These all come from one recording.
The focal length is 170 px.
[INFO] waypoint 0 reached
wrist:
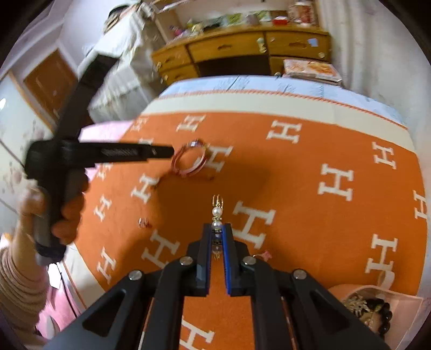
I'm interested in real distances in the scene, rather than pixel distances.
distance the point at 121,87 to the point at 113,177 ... 134.3 centimeters
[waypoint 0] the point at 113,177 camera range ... 29.7 centimeters
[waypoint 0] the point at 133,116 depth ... 141.0 centimeters
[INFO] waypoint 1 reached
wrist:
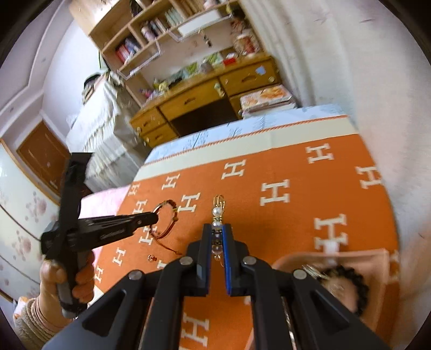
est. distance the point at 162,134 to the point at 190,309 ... 126.3 centimeters
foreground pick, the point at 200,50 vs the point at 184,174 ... the point at 184,174
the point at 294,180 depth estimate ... 24.9 centimeters
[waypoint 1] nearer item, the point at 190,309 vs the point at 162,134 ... the point at 190,309
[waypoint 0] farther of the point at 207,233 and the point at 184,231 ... the point at 184,231
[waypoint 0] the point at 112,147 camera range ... 11.2 centimeters
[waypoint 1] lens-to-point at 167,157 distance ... 50.7 centimeters
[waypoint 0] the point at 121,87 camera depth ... 110.6 centimeters
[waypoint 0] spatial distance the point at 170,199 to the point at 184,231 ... 5.4 centimeters
